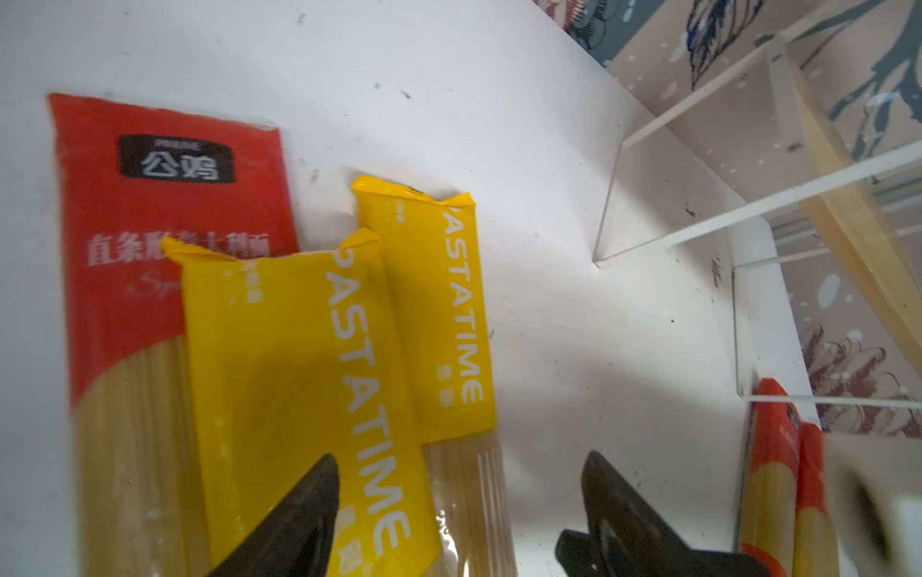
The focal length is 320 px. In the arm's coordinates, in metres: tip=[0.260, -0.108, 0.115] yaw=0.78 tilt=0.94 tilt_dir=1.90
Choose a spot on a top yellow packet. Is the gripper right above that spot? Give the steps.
Top yellow packet: pixel (296, 371)
Going straight down, the gripper lands at: (382, 448)
Offset right in the image ≈ -0.040 m
Offset up in the image ≈ 0.029 m
Image right, in the arm's axes = (cos(yaw), sin(yaw)) = (cos(0.78), sin(0.78)) = (0.711, 0.703)
Image up, in the arm's axes = (-sin(yaw), cos(yaw)) = (-0.703, 0.711)
Move = offset right × image right + offset up × image up = -0.040 × (0.711, 0.703) + 0.029 × (-0.703, 0.711) = (-0.049, -0.008) m
New position = tip + move = (0.260, -0.108) + (-0.049, -0.008) = (0.211, -0.116) m
Distance to move = √((-0.049)² + (-0.008)²) = 0.050 m
Lined up (within 0.02 m)? 0.050 ≥ 0.02, so no
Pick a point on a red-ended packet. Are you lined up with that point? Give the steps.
Red-ended packet: pixel (158, 173)
Going straight down, the gripper lands at: (382, 448)
Offset right in the image ≈ -0.105 m
Offset up in the image ≈ 0.107 m
Image right, in the arm's axes = (cos(yaw), sin(yaw)) = (cos(0.78), sin(0.78)) = (0.711, 0.703)
Image up, in the arm's axes = (-sin(yaw), cos(yaw)) = (-0.703, 0.711)
Move = offset right × image right + offset up × image up = -0.105 × (0.711, 0.703) + 0.107 × (-0.703, 0.711) = (-0.150, 0.002) m
New position = tip + move = (0.260, -0.108) + (-0.150, 0.002) = (0.110, -0.106) m
Distance to move = √((-0.150)² + 0.002²) = 0.150 m
Lined up (within 0.02 m)? 0.150 ≥ 0.02, so no
